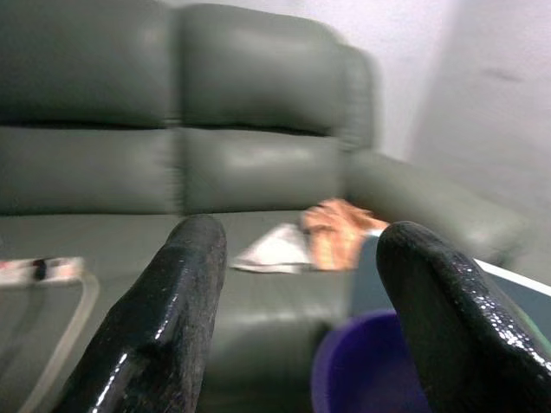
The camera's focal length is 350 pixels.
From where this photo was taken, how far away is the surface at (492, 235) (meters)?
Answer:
It's 0.830 m away.
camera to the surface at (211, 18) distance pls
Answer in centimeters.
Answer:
Looks like 95.2 cm.
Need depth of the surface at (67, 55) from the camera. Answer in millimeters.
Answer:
It's about 857 mm away.
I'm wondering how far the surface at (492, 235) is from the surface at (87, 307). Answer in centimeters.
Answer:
Roughly 87.8 cm.
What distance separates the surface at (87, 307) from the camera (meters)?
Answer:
The surface at (87, 307) sits about 0.613 m away.
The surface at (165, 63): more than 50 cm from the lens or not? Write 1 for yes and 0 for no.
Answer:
1
